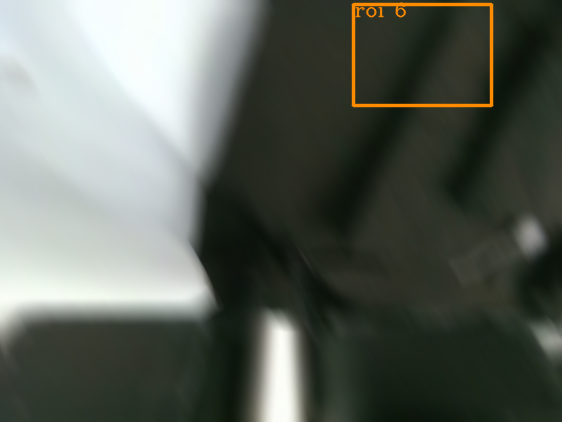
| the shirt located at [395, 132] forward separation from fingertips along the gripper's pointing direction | 1.0 inches |
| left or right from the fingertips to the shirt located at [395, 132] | right |
